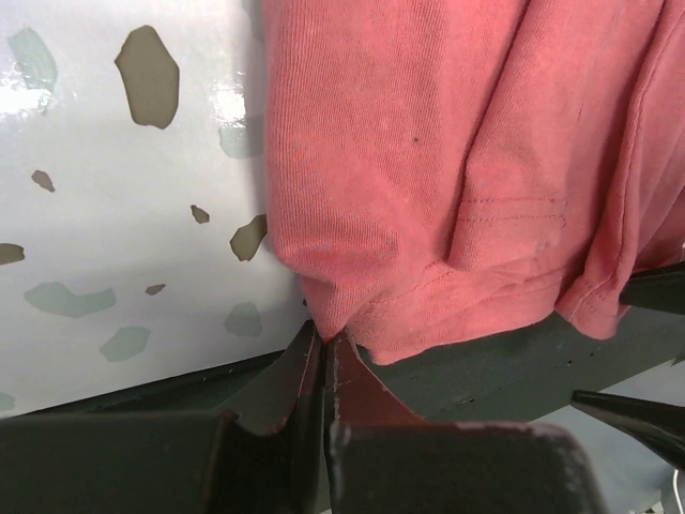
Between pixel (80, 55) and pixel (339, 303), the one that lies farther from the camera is pixel (339, 303).
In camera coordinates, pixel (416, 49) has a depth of 0.110 m.
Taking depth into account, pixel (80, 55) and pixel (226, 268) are 0.061 m apart.
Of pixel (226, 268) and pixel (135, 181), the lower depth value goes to pixel (135, 181).
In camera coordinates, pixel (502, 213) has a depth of 0.140 m.
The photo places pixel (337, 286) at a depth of 0.121 m.
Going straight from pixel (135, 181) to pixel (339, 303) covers 0.063 m.
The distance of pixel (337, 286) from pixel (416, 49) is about 0.068 m.
